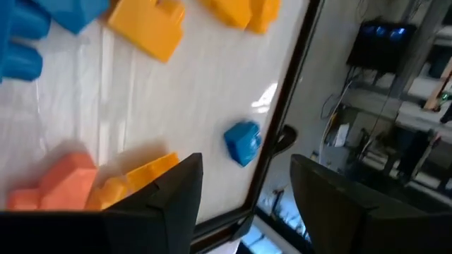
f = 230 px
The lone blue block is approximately 6.2 cm in width.
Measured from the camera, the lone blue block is 36.8 cm away.
